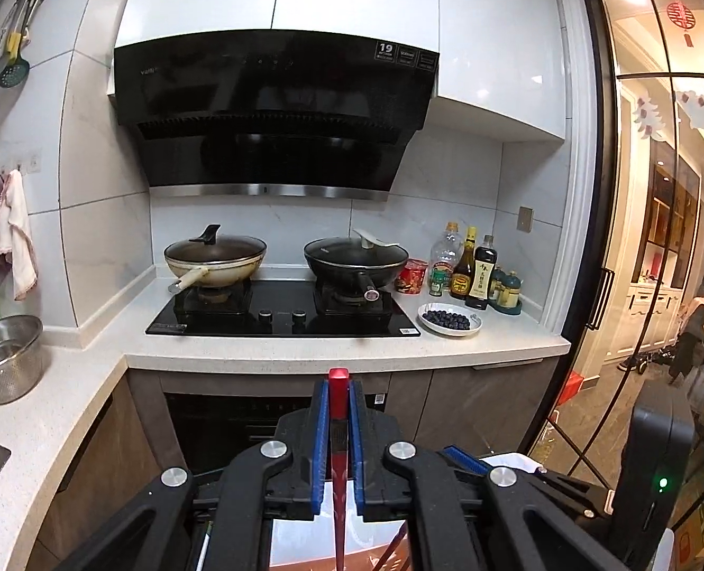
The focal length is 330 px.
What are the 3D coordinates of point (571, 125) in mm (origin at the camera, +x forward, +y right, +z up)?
(830, 757, 556)

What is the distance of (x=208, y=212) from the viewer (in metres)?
1.13

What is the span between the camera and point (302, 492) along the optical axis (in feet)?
0.21

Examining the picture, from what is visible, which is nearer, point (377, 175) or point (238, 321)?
point (238, 321)

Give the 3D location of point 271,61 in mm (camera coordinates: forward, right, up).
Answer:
(669, -197, 576)

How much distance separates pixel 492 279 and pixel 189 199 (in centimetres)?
120.1

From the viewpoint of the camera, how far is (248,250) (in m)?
0.93

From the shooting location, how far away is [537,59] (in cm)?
76.8

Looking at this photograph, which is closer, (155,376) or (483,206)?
(155,376)

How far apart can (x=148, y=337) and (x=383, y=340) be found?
0.62m

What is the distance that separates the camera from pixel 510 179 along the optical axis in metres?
1.23

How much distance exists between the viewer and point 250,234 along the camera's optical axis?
1.19 m

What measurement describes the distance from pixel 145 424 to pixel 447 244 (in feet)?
4.11

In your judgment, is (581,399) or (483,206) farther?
(581,399)

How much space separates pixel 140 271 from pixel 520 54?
1.53 m

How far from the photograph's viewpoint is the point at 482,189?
1.31 m

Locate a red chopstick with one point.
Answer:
(339, 487)

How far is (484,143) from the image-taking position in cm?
124.3
